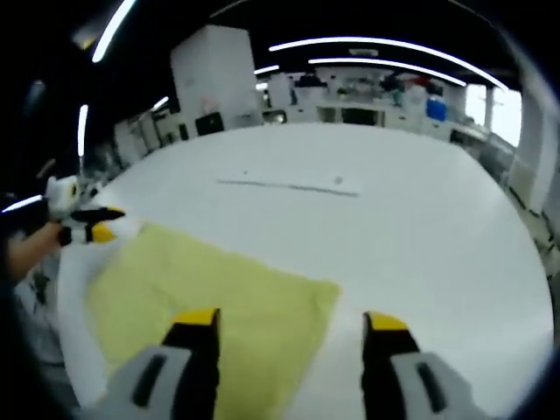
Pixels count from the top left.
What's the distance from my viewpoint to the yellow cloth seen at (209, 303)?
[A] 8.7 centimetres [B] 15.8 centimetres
[B] 15.8 centimetres
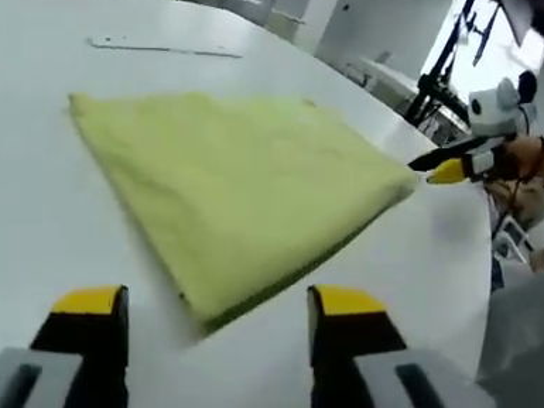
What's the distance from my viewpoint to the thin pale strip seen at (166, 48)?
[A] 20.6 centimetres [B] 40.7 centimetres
[B] 40.7 centimetres
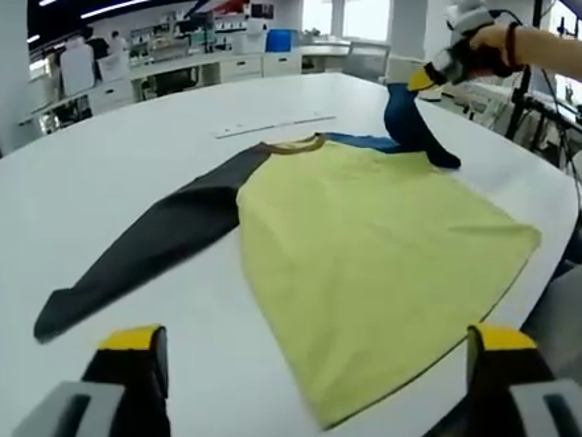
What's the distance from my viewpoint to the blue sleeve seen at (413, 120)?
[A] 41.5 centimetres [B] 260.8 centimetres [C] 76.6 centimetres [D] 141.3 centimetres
[A] 41.5 centimetres
